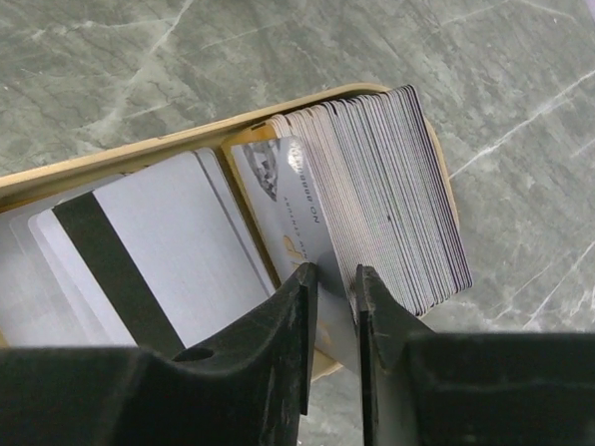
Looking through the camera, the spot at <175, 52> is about 7.2 in away.
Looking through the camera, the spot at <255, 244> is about 6.7 in away.
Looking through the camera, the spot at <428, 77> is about 9.1 in away.
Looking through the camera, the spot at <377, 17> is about 8.6 in away.
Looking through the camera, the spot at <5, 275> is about 6.0 in away.
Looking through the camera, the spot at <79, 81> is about 6.7 in away.
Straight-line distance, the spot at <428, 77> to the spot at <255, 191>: 5.2 in.
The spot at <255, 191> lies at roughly 6.3 in from the camera.
